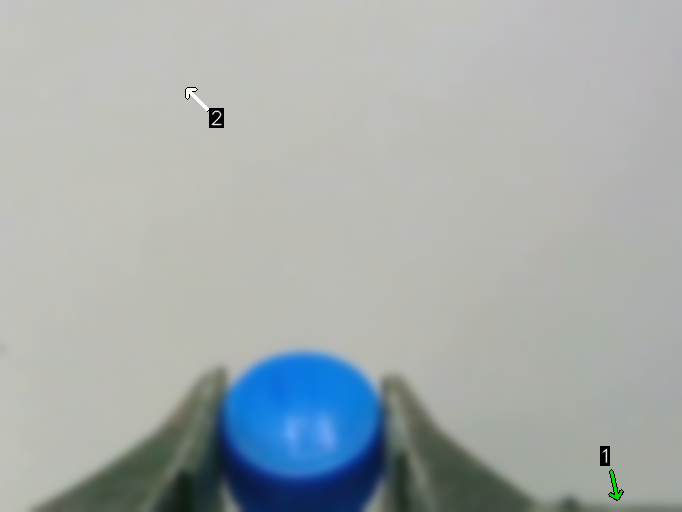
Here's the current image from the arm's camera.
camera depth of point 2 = 16.2 in.
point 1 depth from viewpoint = 18.4 in.
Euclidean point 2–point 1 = 15.8 in.
